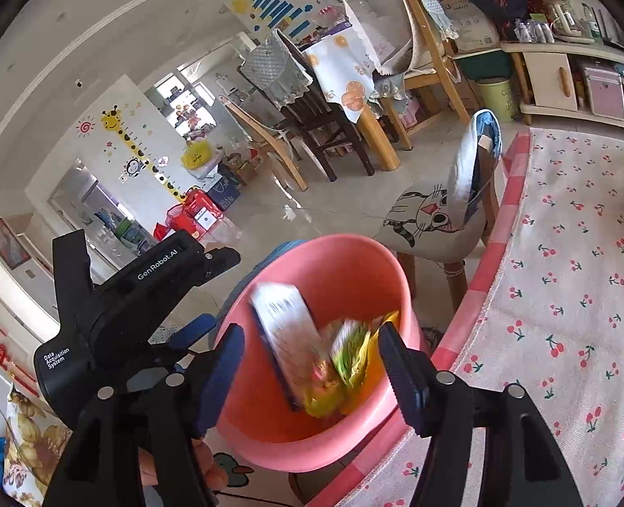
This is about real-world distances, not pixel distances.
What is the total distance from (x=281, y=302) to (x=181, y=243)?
0.15m

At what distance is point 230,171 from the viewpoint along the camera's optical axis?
3012 millimetres

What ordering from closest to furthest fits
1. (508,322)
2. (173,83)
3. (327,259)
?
(508,322) → (327,259) → (173,83)

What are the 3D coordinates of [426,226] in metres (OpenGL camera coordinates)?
(0.252, 0.061, -0.528)

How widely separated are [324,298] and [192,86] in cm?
445.8

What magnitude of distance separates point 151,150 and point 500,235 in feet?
11.06

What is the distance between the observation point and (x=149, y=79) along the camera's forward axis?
258.0 cm

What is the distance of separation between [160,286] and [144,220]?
3163mm

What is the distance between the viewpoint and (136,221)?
2.58 meters

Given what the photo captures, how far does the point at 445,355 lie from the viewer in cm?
16.5

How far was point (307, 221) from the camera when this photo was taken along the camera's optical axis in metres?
1.50

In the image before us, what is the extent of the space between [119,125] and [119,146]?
11.01 inches

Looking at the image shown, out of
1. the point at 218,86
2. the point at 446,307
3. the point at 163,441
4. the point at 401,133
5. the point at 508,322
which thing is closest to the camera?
the point at 163,441

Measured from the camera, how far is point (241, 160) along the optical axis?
3173 millimetres

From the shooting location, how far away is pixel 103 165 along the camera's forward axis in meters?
2.18

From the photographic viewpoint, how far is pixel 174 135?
8.665 feet

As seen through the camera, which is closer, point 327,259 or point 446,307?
point 327,259

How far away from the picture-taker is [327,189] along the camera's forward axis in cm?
160.8

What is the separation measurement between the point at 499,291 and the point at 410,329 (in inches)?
3.65

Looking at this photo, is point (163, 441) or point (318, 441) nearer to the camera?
point (163, 441)

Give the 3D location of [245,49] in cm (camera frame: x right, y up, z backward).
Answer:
(-121.0, 374.3, -351.2)

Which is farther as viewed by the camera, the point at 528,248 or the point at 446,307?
the point at 446,307

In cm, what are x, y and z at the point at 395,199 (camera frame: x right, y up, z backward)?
(38.4, 25.3, -113.3)
